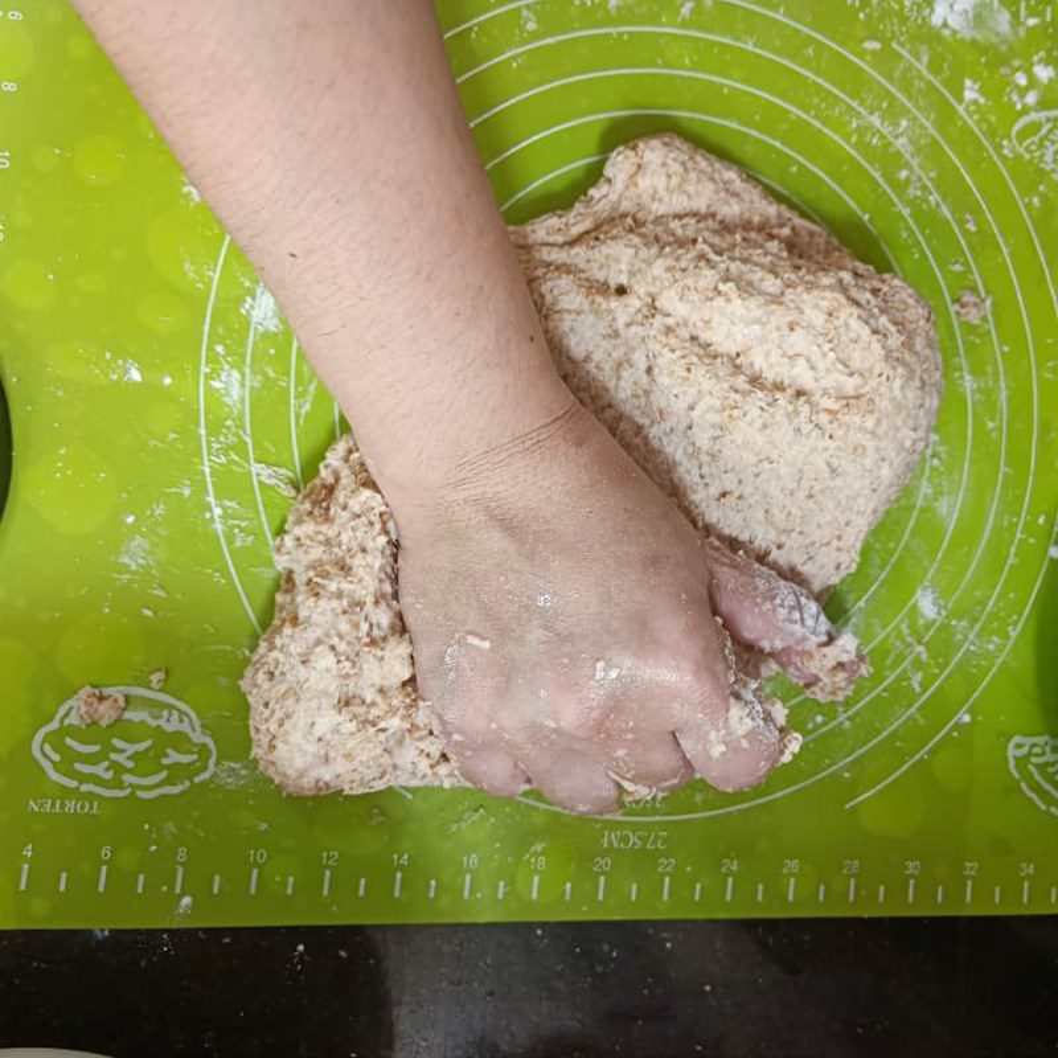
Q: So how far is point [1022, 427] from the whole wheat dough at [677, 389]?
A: 0.133 m
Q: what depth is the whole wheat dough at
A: 0.408 m
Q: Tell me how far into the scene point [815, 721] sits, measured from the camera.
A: 0.463 m
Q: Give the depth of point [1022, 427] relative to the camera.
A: 0.469 m
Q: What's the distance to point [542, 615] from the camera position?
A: 0.377 m
